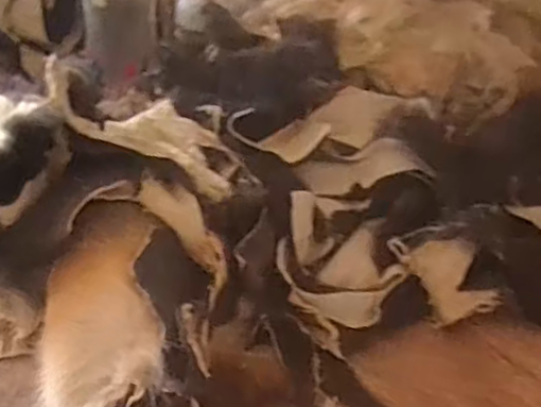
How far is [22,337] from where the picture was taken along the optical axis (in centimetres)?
51.6

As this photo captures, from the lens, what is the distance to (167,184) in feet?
1.778

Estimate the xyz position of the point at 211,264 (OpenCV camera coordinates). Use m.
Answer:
(-0.045, 0.046, 0.508)

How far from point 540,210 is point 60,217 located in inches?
16.36

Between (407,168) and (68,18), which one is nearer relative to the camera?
(407,168)

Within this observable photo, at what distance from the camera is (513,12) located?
2.567 feet

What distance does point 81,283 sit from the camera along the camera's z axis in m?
0.503

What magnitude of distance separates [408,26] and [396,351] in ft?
1.051

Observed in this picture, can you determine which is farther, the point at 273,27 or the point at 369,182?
the point at 273,27

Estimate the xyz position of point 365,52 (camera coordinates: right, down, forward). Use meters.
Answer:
(0.088, -0.145, 0.695)

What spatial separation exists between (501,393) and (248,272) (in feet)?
0.711

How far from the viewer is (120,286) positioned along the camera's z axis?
19.26 inches

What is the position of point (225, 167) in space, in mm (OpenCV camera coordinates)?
(-40, -30, 577)

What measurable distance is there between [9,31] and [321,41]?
1.269 feet

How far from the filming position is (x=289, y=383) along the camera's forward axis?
52.5 cm

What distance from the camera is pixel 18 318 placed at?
1.705 feet

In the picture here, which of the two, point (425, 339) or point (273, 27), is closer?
point (425, 339)

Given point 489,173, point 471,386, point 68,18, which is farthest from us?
point 68,18

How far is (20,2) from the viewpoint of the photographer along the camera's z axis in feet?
2.610

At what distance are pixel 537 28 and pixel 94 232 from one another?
1.732ft

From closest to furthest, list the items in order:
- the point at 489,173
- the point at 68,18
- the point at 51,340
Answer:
the point at 51,340 → the point at 489,173 → the point at 68,18

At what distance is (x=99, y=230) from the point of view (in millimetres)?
527

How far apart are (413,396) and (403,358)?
36mm
